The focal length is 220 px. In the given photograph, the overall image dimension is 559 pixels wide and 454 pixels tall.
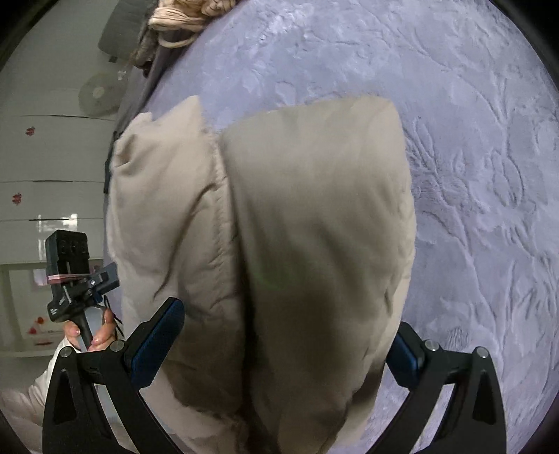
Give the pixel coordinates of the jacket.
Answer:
(279, 217)

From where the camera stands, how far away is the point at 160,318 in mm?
87

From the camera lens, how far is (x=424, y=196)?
112 mm

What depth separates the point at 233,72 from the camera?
0.242 m

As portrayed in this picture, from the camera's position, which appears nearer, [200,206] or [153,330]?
[153,330]

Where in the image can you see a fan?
(99, 94)

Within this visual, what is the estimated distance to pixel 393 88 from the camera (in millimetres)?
112

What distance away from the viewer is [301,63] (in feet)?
0.540

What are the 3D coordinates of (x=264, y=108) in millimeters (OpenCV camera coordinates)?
(-11, -139, 200)

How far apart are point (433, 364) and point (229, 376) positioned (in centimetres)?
11.5

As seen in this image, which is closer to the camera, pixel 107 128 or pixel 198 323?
pixel 198 323

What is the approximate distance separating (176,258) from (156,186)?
4.4 cm

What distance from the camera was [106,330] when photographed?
20.6cm

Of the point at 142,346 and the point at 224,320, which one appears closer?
the point at 142,346

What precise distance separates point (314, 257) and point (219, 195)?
0.062 metres

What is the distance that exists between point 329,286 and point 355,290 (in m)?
0.011

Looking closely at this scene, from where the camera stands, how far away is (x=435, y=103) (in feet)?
0.307

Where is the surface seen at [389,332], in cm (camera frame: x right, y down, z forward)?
(4.9, 4.0, 7.7)

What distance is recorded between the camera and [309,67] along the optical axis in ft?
0.522
